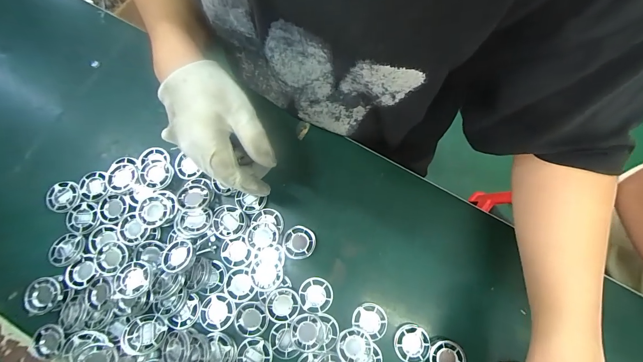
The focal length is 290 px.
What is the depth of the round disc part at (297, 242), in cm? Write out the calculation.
Endpoints: (299, 225), (299, 259)
Actual size ≈ 4.1 cm
Size in the image = 259 - 225 = 34 px
Distance from the camera = focal length × actual size / size in the image = 290 × 4.1 / 34 = 35.0 cm
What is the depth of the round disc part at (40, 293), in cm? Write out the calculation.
Endpoints: (23, 297), (63, 296)
Actual size ≈ 4.4 cm
Size in the image = √((63 - 23)² + (297 - 296)²) = 40 px
Distance from the camera = focal length × actual size / size in the image = 290 × 4.4 / 40 = 31.9 cm
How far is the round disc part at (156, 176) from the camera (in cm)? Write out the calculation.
Endpoints: (139, 173), (173, 173)
Actual size ≈ 4.2 cm
Size in the image = 173 - 139 = 34 px
Distance from the camera = focal length × actual size / size in the image = 290 × 4.2 / 34 = 35.8 cm
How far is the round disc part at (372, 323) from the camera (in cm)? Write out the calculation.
Endpoints: (354, 310), (385, 332)
Actual size ≈ 4.3 cm
Size in the image = √((385 - 354)² + (332 - 310)²) = 38 px
Distance from the camera = focal length × actual size / size in the image = 290 × 4.3 / 38 = 32.8 cm
